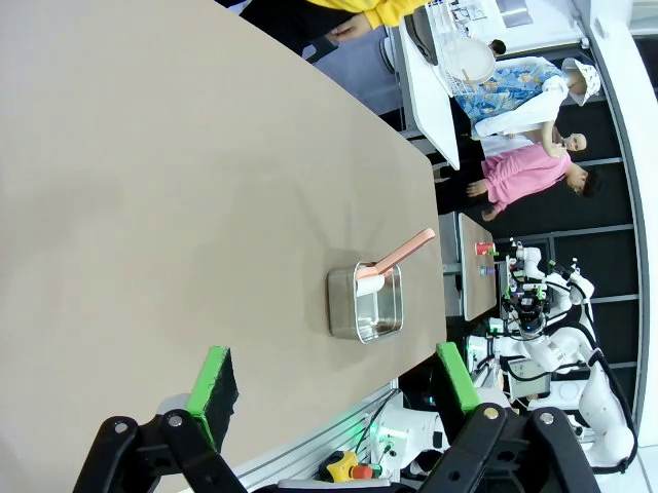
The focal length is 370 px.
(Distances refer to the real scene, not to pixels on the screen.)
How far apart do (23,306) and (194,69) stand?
0.316m

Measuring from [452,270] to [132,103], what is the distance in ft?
6.557

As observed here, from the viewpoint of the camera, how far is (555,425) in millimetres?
88

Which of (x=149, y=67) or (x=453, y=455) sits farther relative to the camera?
(x=149, y=67)

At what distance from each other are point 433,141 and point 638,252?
3781 millimetres

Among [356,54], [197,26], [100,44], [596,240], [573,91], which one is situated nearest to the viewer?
[100,44]

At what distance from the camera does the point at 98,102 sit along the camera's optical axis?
11.10 inches

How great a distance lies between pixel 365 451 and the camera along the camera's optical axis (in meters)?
0.906

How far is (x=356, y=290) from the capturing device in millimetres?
544

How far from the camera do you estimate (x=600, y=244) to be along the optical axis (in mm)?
3589

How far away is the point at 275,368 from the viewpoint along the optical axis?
17.92 inches

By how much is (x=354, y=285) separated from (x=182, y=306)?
0.844 feet

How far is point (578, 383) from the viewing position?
332.6 cm

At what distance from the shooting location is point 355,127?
0.713 meters

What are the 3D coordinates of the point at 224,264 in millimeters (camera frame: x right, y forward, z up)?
(-116, 406, -14)

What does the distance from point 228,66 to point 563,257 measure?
455.6cm

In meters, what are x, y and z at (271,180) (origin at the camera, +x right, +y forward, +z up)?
(-0.076, 0.488, 0.096)

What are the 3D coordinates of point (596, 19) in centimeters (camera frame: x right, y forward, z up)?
(347.5, 321.1, 302.6)

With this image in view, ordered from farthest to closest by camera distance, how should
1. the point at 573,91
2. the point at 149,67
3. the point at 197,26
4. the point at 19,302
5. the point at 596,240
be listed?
1. the point at 596,240
2. the point at 573,91
3. the point at 197,26
4. the point at 149,67
5. the point at 19,302

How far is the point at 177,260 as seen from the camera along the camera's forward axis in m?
0.353

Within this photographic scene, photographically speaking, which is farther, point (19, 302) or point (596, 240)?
point (596, 240)

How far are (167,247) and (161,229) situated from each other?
0.71 inches
